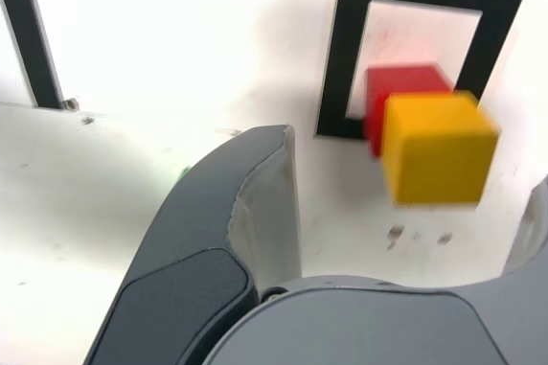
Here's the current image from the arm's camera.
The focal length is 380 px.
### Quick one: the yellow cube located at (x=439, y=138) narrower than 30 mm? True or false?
False.

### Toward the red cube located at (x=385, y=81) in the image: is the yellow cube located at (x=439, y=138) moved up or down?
up

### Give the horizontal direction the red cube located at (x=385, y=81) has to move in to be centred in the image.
left

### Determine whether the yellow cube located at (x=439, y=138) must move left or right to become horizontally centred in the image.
left

